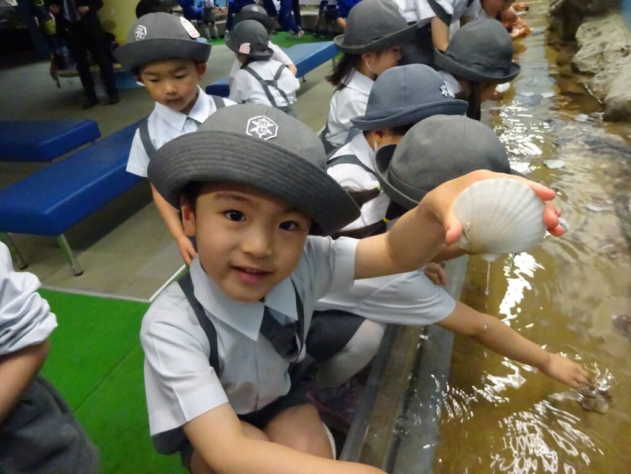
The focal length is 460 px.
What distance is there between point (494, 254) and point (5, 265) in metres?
0.81

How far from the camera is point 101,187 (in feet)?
8.32

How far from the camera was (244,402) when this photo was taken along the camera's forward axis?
3.24 feet

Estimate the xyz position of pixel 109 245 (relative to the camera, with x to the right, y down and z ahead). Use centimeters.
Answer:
(-119, 5, 266)

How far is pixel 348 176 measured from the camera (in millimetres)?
1358

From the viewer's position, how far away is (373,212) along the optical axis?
1.30m

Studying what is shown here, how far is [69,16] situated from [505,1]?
4.39 meters

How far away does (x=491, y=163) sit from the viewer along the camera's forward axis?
1003 mm

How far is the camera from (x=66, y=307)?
215 cm

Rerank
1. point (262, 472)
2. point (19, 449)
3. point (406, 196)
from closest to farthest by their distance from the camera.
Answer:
point (262, 472) < point (19, 449) < point (406, 196)

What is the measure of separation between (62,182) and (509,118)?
105 inches

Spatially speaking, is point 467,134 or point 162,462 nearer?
point 467,134

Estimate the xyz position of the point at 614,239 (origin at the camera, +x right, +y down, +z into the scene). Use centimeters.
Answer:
(114, 1, 176)

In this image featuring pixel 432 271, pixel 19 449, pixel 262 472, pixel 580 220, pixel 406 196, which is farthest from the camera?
pixel 580 220

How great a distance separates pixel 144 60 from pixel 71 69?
5.49 metres

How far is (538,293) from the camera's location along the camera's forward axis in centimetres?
159

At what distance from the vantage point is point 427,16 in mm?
2459

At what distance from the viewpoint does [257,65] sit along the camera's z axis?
119 inches

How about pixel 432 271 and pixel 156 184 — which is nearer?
pixel 156 184

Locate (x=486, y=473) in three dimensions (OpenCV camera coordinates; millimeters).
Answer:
(410, 567, 1106)

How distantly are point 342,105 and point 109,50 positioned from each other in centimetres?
447

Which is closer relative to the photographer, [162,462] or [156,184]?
[156,184]

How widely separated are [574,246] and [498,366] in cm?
72
